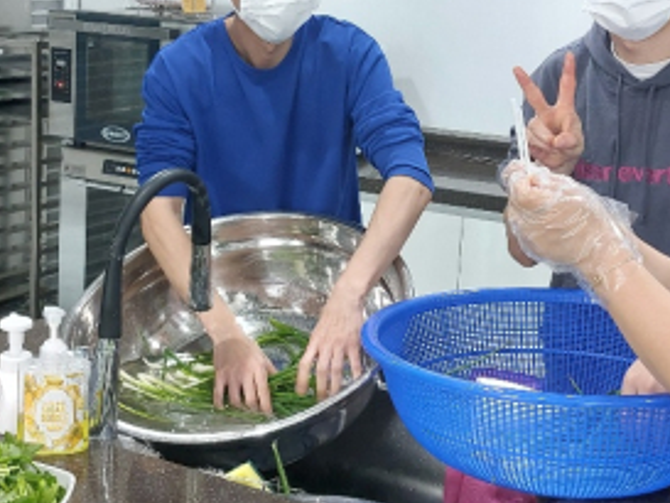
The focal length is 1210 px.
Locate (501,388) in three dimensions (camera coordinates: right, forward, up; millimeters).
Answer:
(205, 1532, -170)

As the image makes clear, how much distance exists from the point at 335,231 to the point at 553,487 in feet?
2.80

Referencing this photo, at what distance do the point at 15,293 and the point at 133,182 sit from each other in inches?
46.5

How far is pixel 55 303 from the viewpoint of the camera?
5.15 m

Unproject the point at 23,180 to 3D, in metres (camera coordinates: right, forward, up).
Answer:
(-1.37, 5.22, 0.31)

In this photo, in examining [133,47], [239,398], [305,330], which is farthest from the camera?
[133,47]

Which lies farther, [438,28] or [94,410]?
[438,28]

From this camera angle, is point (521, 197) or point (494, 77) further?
point (494, 77)

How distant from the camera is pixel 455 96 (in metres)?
4.34

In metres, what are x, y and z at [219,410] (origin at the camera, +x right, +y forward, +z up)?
(-0.19, 1.95, -0.26)

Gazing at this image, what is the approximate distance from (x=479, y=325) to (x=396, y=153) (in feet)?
1.64

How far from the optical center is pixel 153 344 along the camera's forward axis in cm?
225

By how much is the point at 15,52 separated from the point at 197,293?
3.39m

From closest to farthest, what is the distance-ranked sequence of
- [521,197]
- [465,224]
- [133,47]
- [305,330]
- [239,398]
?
1. [521,197]
2. [239,398]
3. [305,330]
4. [465,224]
5. [133,47]

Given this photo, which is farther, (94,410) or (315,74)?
(315,74)

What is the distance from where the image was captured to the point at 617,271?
4.64 feet

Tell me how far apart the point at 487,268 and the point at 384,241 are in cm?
179

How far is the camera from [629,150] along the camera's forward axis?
2277 mm

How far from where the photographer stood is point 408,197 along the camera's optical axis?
2227mm

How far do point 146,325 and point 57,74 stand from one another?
2514 millimetres

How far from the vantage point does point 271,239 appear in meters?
2.36

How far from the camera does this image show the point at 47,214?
5230 mm

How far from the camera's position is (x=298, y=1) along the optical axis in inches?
90.4
